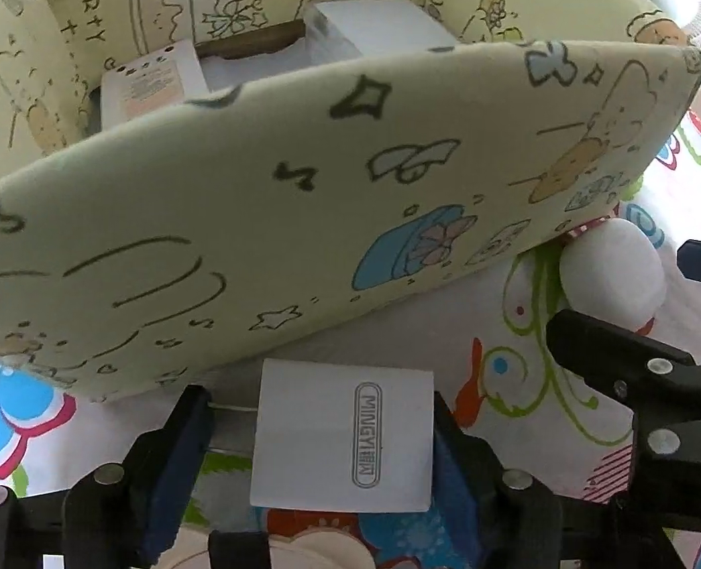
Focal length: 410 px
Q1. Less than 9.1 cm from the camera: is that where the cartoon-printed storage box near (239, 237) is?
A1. yes

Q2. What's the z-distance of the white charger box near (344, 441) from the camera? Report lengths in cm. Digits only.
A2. 9.6

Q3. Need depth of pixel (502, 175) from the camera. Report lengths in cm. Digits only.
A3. 7.3

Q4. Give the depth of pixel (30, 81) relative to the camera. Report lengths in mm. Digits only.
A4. 85

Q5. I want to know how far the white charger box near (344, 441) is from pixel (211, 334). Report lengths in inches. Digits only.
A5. 1.6

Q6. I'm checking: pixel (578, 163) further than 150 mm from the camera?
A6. no

